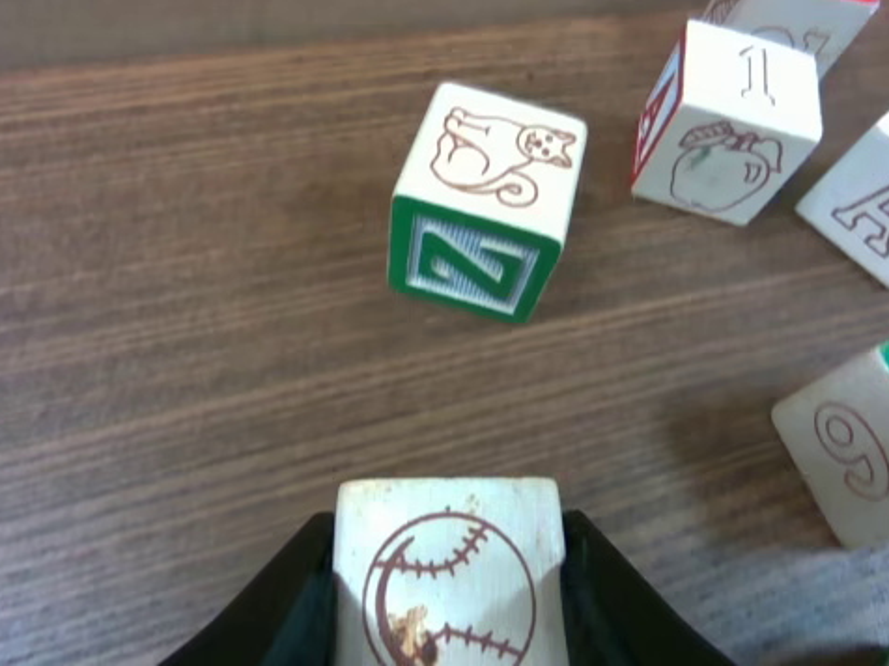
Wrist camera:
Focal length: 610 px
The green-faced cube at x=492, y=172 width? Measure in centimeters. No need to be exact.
Probably around 3 centimeters.
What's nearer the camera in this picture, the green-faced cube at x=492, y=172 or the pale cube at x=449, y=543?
The pale cube is closer.
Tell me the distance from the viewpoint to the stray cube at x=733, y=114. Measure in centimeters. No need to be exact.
It's 12 centimeters away.
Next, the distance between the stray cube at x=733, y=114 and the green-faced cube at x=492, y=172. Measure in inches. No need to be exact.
Roughly 2 inches in a straight line.
